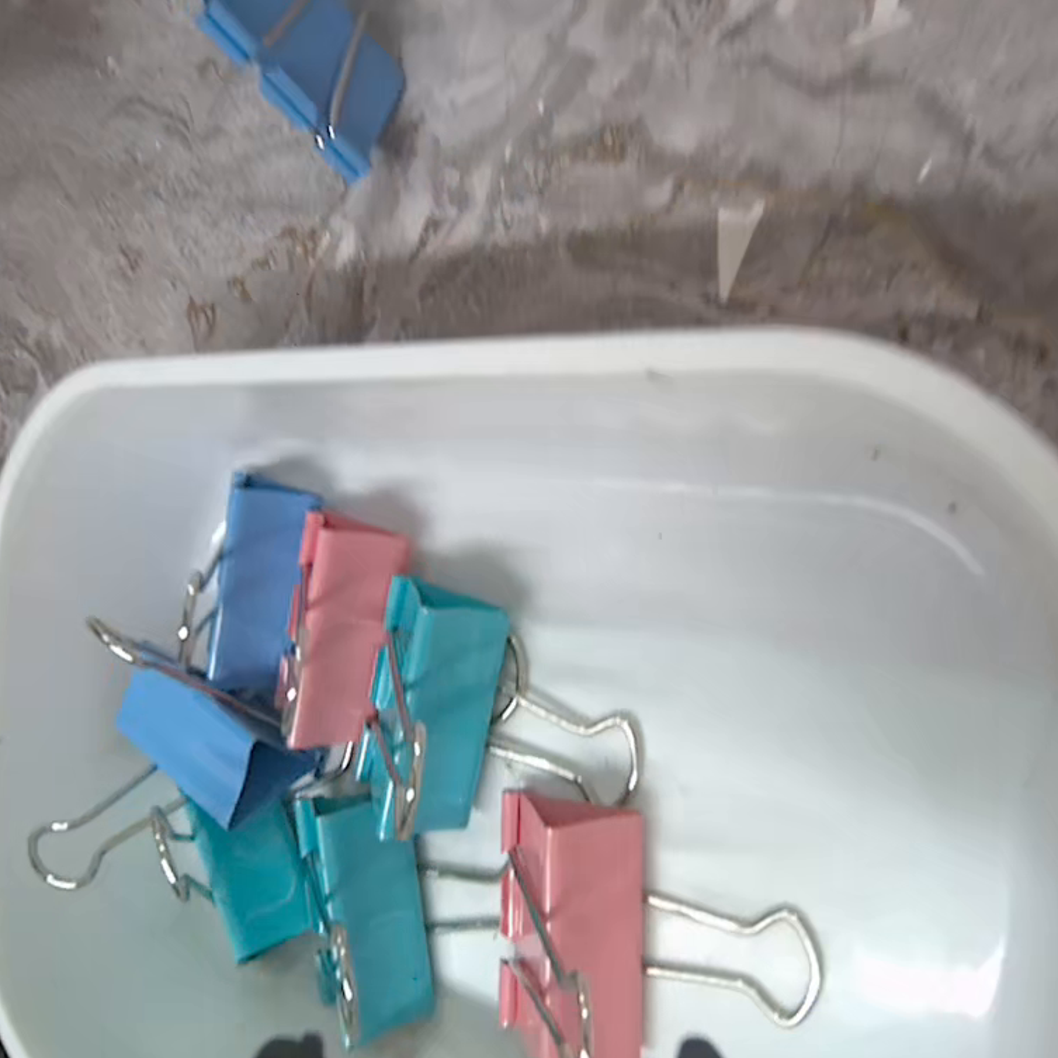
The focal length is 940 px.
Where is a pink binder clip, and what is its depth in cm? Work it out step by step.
Pixel: (357, 558)
Edge pixels: (322, 746), (359, 523)
Size in the image = √((359 - 322)² + (746 - 523)²) = 226 px
True size ≈ 5.2 cm
Depth = focal length × true size / size in the image = 940 × 5.2 / 226 = 21.6 cm
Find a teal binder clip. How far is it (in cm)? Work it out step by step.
Pixel: (451, 635)
Edge pixels: (412, 835), (455, 591)
Size in the image = √((455 - 412)² + (835 - 591)²) = 248 px
True size ≈ 5.5 cm
Depth = focal length × true size / size in the image = 940 × 5.5 / 248 = 20.8 cm
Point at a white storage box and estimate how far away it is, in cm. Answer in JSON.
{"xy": [788, 552], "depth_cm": 19.3}
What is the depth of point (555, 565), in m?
0.22
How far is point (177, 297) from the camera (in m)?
0.30
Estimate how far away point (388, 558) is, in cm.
23.4
